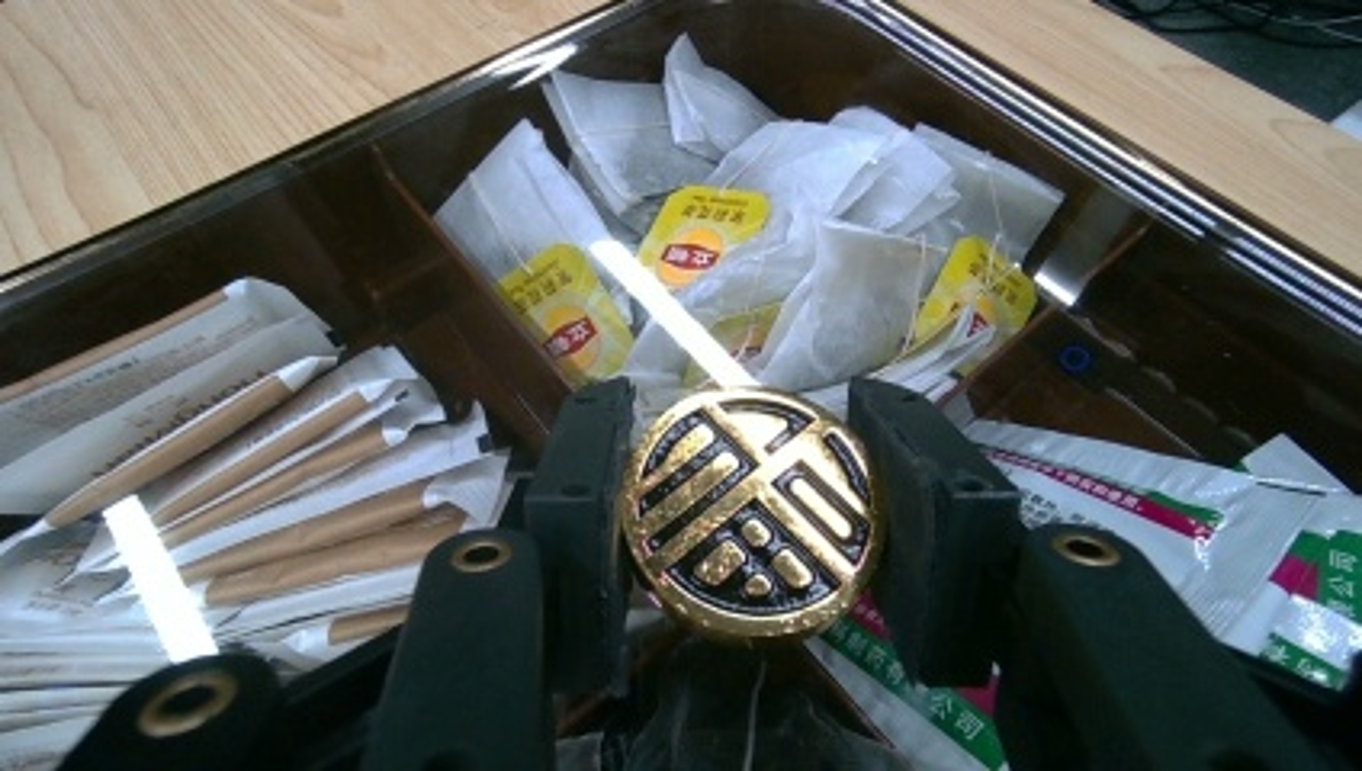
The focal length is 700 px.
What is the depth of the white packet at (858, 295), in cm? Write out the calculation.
True size ≈ 3.5 cm
Edges: (812, 386), (890, 234)
Size in the image = √((890 − 812)² + (386 − 234)²) = 171 px
Distance = focal length × true size / size in the image = 700 × 3.5 / 171 = 14.3 cm
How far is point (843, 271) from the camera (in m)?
0.15
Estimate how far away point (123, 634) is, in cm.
11.1
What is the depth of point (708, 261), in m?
0.15
